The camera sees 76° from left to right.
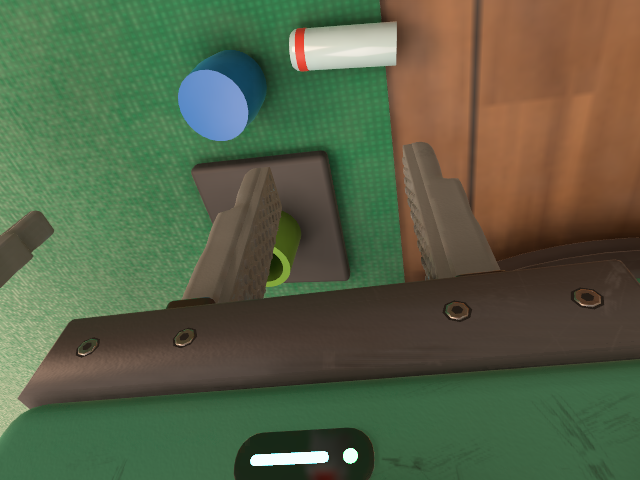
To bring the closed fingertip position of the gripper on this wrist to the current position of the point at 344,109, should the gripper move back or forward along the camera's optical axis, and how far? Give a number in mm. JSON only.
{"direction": "forward", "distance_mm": 199}

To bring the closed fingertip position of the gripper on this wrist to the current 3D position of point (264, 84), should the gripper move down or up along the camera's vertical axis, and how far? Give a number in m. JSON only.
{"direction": "up", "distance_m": 0.108}

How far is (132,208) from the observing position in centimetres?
47.3

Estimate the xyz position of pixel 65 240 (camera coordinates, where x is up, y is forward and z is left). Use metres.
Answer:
(-0.001, 0.524, 0.325)

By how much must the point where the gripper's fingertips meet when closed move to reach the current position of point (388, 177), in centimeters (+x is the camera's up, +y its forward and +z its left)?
(3.6, 23.4, -5.9)

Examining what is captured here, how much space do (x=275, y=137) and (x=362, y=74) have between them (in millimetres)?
100

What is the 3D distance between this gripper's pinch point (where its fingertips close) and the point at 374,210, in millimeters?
265

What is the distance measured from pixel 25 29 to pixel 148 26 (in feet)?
0.385

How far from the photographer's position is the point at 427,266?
110mm

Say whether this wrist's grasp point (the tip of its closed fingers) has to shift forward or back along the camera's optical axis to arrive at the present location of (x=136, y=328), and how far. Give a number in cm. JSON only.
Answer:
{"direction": "back", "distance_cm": 8.0}

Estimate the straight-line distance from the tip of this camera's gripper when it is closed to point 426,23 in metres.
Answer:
0.220

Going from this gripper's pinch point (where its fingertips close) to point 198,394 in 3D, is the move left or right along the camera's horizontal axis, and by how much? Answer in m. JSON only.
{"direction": "left", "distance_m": 0.028}

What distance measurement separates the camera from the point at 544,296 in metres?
0.070

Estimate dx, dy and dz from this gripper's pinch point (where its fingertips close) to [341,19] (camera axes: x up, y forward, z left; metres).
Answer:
(0.146, 0.156, -0.009)

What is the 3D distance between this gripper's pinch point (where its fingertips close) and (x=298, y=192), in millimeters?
242

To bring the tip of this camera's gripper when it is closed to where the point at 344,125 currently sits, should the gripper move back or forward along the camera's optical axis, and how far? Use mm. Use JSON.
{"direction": "forward", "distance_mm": 209}

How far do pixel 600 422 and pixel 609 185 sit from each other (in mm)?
399

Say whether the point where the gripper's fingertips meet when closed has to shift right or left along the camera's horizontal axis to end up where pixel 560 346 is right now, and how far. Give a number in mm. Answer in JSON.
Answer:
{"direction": "right", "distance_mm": 29}

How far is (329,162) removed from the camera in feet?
1.302

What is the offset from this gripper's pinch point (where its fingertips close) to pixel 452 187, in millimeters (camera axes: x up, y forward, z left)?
(-9, -40, -32)
